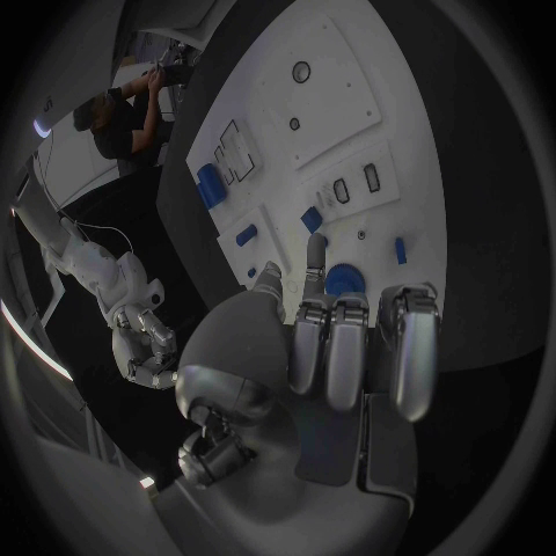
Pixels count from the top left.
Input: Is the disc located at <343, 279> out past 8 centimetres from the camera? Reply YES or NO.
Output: YES.
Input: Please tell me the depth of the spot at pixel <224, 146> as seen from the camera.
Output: 20.1 centimetres from the camera.
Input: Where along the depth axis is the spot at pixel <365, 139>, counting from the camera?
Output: Somewhere near 12.7 centimetres.
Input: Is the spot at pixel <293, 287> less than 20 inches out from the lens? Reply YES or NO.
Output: YES.
